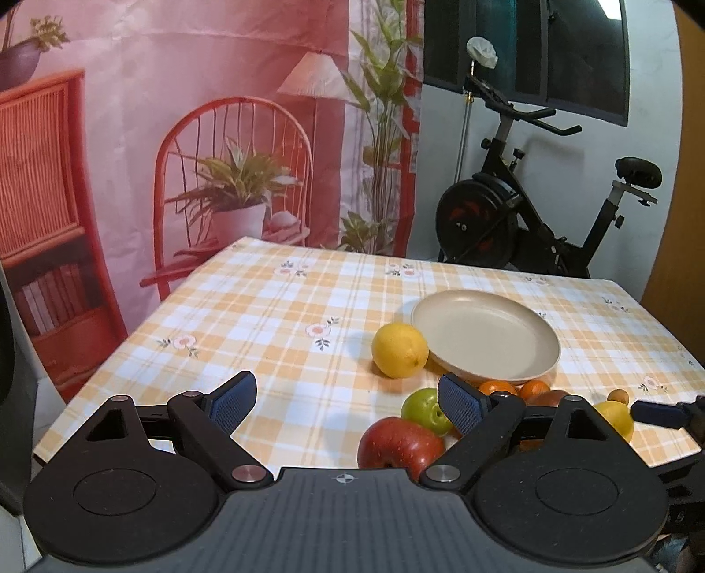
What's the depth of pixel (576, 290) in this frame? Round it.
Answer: Maybe 21 inches.
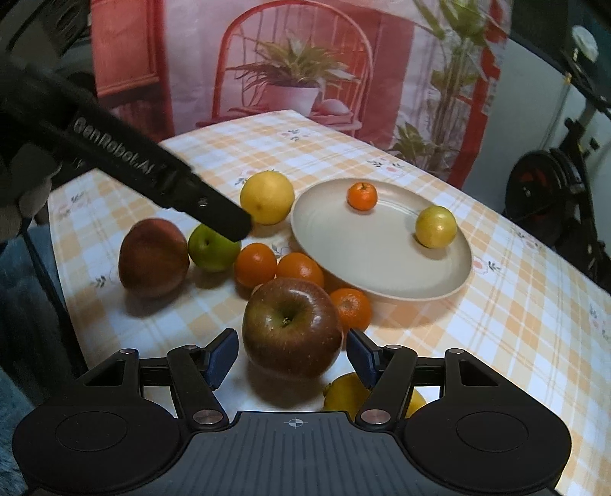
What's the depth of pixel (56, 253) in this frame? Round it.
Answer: Maybe 10 inches.
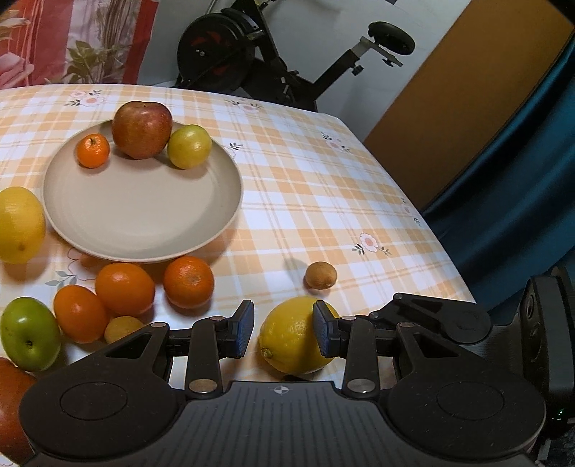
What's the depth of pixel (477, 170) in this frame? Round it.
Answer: Maybe 26 inches.
